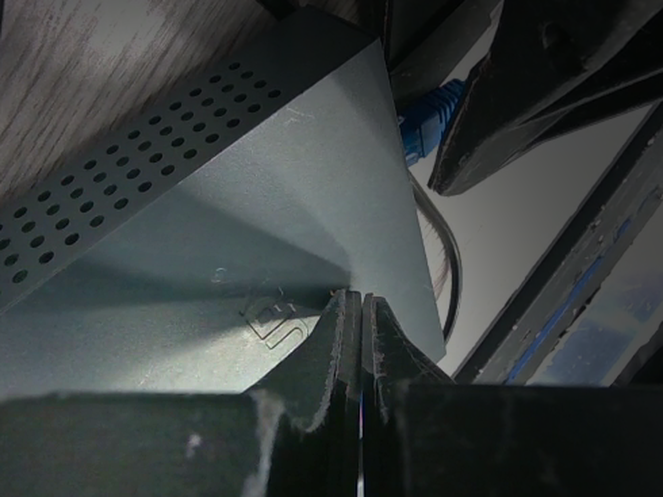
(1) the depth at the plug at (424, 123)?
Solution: Maybe 0.144 m.
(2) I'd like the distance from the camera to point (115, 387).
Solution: 0.112 m.
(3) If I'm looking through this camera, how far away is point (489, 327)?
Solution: About 0.329 m.
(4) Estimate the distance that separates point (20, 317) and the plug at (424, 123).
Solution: It's about 0.104 m.
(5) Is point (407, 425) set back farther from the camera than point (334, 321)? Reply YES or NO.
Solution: NO
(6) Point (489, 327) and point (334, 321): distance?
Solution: I'd say 0.237 m.
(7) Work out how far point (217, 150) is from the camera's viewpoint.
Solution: I'd estimate 0.098 m.
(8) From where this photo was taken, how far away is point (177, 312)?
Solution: Close to 0.112 m.
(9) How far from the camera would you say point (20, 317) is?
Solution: Somewhere near 0.091 m.
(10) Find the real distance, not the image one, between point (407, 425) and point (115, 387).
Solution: It's about 0.094 m.
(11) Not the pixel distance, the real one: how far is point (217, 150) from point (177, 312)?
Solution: Close to 0.036 m.
